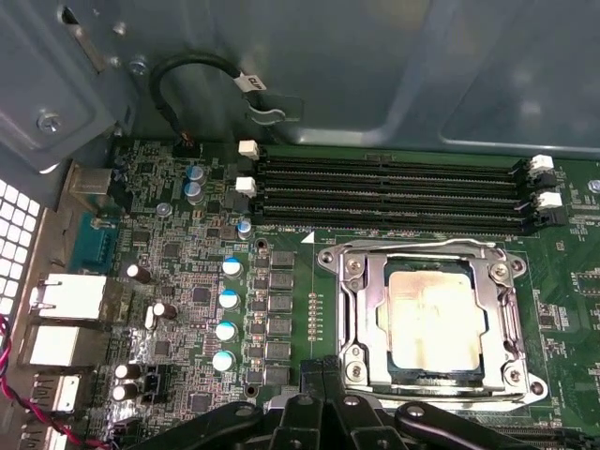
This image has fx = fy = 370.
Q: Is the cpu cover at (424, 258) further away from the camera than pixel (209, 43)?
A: Yes.
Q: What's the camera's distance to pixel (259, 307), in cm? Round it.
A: Looks like 17 cm.
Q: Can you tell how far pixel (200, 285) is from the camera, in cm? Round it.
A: 17 cm from the camera.
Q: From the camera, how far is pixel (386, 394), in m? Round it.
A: 0.16 m.
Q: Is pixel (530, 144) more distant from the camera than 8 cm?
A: Yes.
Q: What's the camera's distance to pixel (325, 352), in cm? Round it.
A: I'd say 17 cm.
